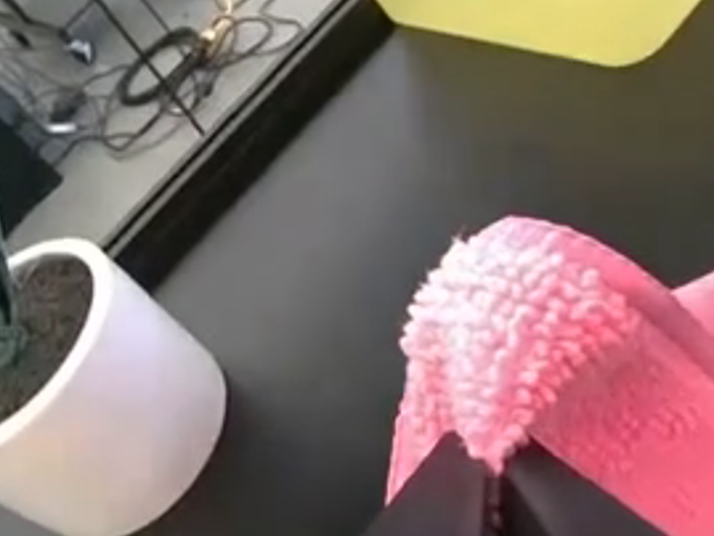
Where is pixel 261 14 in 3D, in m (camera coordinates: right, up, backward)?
(-0.265, 0.711, -2.498)

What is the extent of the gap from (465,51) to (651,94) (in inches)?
4.30

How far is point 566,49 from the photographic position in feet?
1.232

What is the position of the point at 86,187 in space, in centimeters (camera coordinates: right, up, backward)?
(-72.7, 21.5, -238.9)

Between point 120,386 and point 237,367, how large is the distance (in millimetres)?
67

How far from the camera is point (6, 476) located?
0.953ft

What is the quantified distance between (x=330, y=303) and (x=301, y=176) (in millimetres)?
90

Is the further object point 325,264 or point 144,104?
point 144,104

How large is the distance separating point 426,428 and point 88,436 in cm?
21.1

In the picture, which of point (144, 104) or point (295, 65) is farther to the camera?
point (144, 104)

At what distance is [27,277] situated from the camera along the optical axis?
329mm

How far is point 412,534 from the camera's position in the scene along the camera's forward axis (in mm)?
74

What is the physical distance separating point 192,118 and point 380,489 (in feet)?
7.036

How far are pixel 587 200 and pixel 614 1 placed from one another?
7.6 centimetres

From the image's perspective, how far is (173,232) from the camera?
1.423 feet

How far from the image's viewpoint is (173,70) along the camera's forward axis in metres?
2.553

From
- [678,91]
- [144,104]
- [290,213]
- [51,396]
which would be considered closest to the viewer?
[51,396]

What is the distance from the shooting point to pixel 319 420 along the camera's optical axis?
0.318 metres

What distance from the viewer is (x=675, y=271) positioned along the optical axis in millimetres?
283

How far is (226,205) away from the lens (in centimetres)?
43.7

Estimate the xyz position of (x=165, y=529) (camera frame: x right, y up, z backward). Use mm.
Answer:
(-71, -98, -320)

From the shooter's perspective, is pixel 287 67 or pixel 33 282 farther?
pixel 287 67

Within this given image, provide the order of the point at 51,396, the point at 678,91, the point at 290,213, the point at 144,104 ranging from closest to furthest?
the point at 51,396 → the point at 678,91 → the point at 290,213 → the point at 144,104
